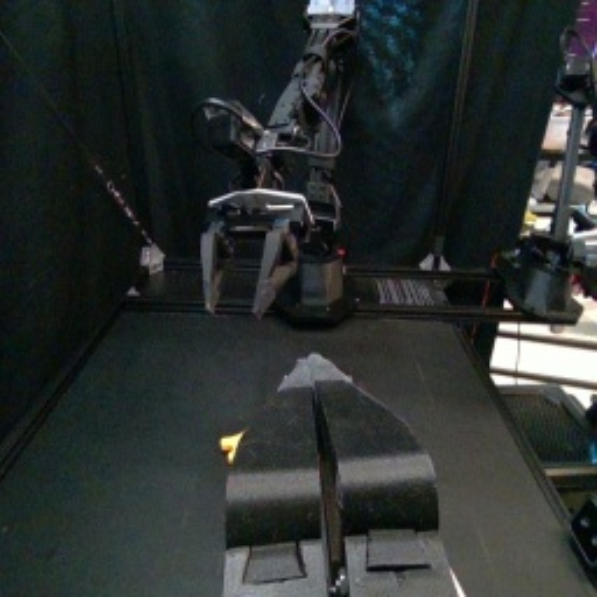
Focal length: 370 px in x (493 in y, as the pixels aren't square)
<question>Could you estimate how far pixel (281, 47) is from the camera?</question>
<answer>90.1 centimetres.</answer>
<question>Tell me the distance from the camera to pixel (159, 122).</question>
<answer>97.2 centimetres.</answer>
<question>In the actual world, pixel (360, 94) is how far from pixel (281, 47)?</question>
<answer>21.8 centimetres.</answer>
<question>Compute the depth of pixel (395, 78) in camera coordinates.</question>
<answer>91.5 centimetres.</answer>
<question>depth from camera for pixel (166, 560)</question>
<answer>41.7 centimetres.</answer>
<question>How far is pixel (360, 94) from where the picture was taken?</question>
<answer>93.4 centimetres.</answer>
